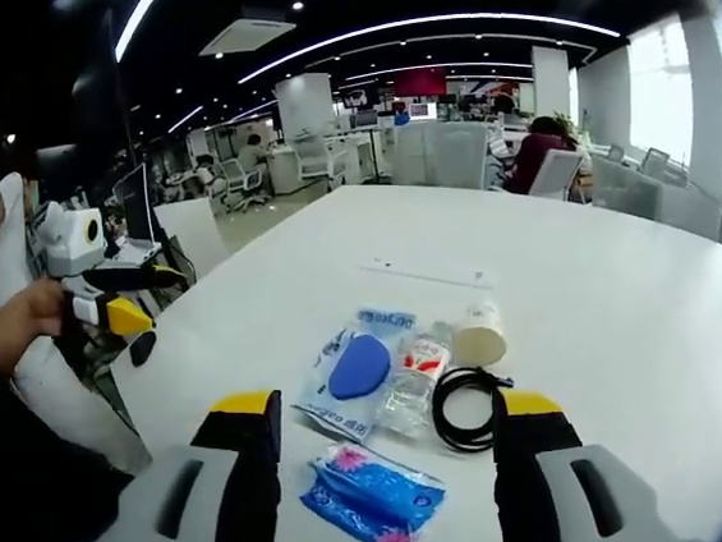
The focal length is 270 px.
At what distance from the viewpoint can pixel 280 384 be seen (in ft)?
1.255

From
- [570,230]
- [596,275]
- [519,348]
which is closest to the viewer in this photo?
[519,348]

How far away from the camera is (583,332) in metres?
0.340

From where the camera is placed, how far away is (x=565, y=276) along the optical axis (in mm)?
468

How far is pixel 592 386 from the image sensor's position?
257 mm

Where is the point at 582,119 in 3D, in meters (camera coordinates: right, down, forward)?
(4.144, -2.935, 3.199)

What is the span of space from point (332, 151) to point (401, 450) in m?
3.515

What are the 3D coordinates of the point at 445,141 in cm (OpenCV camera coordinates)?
(37.0, -58.4, 106.6)

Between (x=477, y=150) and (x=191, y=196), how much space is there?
5381mm

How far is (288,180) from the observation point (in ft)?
13.291

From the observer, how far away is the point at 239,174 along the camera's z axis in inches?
151.09

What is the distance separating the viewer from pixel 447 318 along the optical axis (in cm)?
44.4

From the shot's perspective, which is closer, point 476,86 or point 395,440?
point 395,440

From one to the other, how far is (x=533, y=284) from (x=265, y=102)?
6.798 meters

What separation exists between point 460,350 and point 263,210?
398.4 centimetres

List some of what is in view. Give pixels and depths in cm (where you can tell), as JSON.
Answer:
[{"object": "coiled black cable", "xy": [464, 407]}, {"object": "blue floral tissue pack", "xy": [372, 496], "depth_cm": 20.2}]

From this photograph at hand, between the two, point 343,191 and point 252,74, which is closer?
point 343,191

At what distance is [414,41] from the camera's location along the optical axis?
3.908 metres
